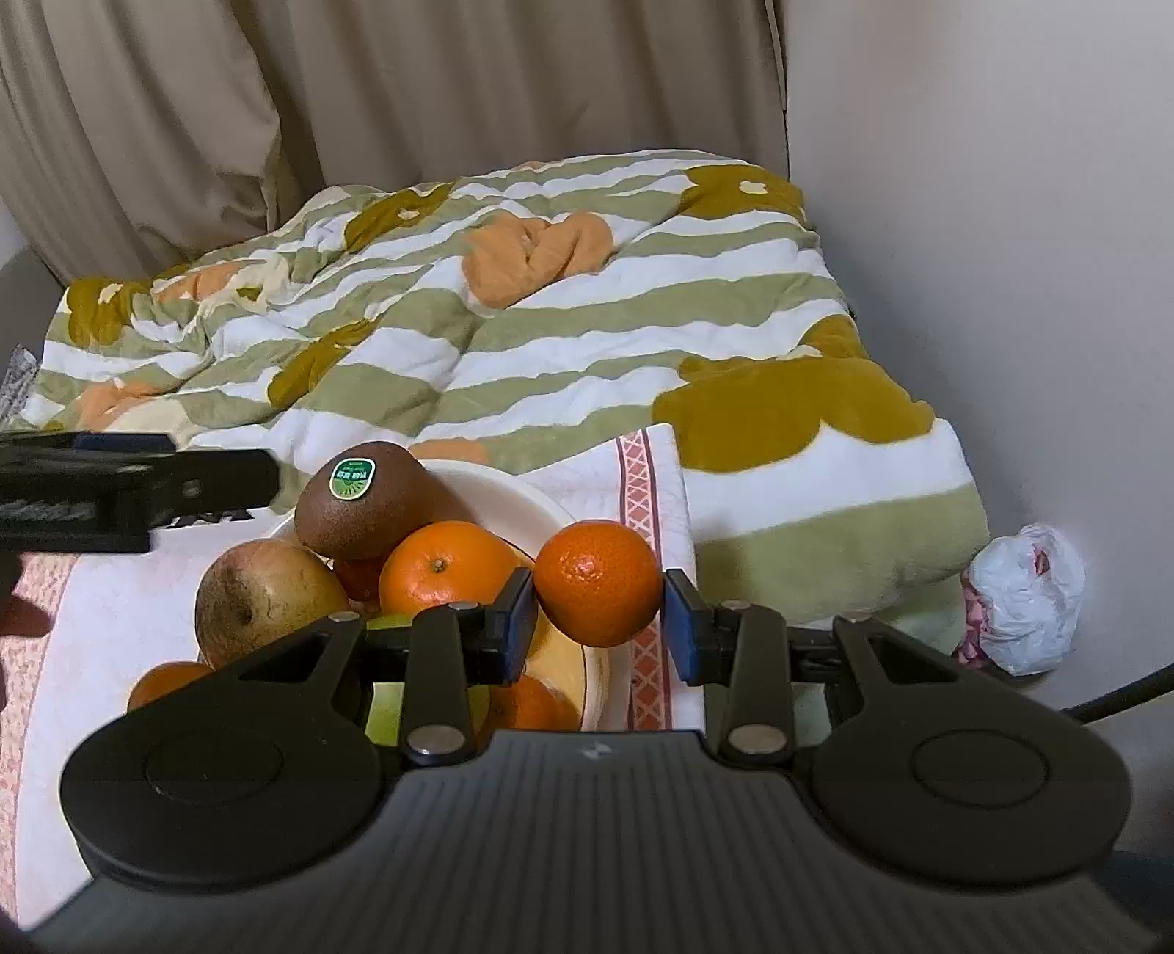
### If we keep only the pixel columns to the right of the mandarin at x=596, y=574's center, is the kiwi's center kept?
No

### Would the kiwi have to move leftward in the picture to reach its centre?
No

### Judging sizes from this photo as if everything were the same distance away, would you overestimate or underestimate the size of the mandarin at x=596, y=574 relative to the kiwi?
Overestimate

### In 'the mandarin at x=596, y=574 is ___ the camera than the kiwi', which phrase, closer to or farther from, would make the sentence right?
Closer to

